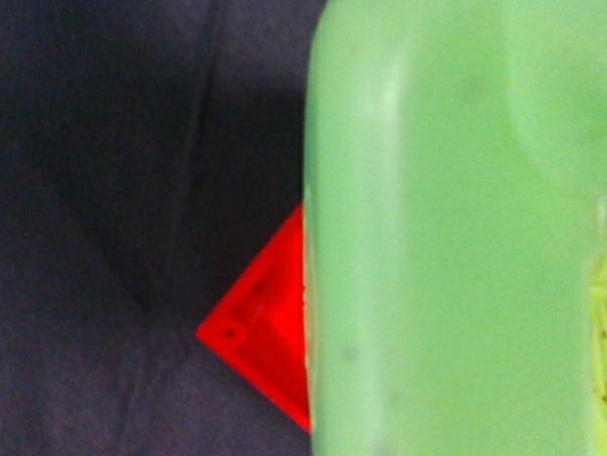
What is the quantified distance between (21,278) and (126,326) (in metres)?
0.048

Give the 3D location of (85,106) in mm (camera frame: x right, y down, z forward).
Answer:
(-90, -50, 252)

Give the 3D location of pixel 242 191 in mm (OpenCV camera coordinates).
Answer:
(-26, -15, 252)

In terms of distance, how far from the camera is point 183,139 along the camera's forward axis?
0.252 metres

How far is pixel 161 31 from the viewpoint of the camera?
0.252 metres

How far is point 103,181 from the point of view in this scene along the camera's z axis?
0.252 m

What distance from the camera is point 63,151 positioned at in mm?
252

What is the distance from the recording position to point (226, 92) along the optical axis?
9.91 inches

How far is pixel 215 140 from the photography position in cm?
25.2

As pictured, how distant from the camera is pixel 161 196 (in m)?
0.252

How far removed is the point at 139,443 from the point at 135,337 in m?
0.044

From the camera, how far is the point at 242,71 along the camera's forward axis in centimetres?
25.2

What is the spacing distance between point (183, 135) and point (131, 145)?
0.072ft

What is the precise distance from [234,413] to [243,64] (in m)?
0.145

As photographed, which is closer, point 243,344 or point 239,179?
point 243,344

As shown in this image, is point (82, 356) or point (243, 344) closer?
point (243, 344)

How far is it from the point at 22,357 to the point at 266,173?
12.7 cm

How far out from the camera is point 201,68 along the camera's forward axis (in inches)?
9.91

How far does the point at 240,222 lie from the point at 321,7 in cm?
9.5

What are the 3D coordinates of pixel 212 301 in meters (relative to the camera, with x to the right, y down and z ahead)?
(-0.038, 0.031, 0.252)
